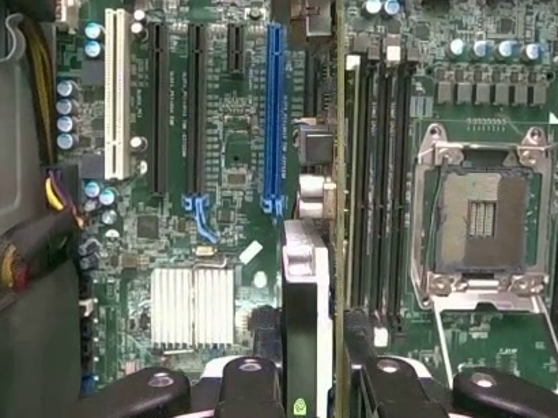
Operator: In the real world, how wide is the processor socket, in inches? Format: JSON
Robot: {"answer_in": 3.1}
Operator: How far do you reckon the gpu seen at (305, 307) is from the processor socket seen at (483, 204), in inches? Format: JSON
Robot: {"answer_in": 7.8}
